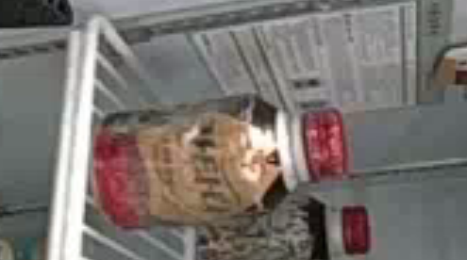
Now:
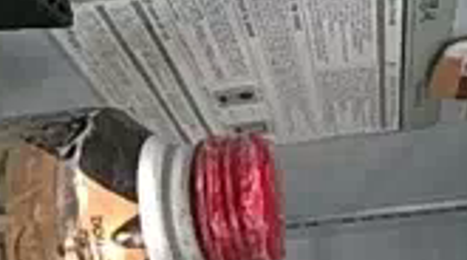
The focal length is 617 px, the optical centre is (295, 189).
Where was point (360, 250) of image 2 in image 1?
[389, 196]
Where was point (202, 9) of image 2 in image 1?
[292, 31]
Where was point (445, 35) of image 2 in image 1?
[444, 43]
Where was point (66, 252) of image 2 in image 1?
[245, 166]
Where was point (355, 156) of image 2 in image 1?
[385, 124]
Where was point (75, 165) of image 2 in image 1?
[248, 123]
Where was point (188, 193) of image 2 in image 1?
[301, 138]
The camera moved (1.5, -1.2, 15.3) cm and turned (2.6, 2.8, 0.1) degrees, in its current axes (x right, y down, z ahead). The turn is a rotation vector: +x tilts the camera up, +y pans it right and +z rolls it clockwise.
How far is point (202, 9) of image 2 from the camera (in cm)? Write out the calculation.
In image 1: (292, 31)
Lens distortion: small
Corrected for the turn = (292, 31) rotated by (-2.6, -2.8, -0.1) degrees = (262, 60)
Disparity in x = 262 − 202 = 60 px
Pixels from centre = 262 − 295 = -33 px
Depth = (focal length × move right − pixels from centre × move ahead) / disparity = (617 × 1.5 − (-33) × 15.3) / 60 = (925.5 − (-504.9)) / 60 = 1430.4 / 60 = 23.8 cm
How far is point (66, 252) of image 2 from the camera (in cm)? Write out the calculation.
In image 1: (245, 166)
Lens distortion: small
Corrected for the turn = (245, 166) rotated by (-2.6, -2.8, -0.1) degrees = (215, 194)
Disparity in x = 215 − 66 = 149 px
Pixels from centre = 215 − 295 = -80 px
Depth = (focal length × move right − pixels from centre × move ahead) / disparity = (617 × 1.5 − (-80) × 15.3) / 149 = (925.5 − (-1224)) / 149 = 2149.5 / 149 = 14.4 cm
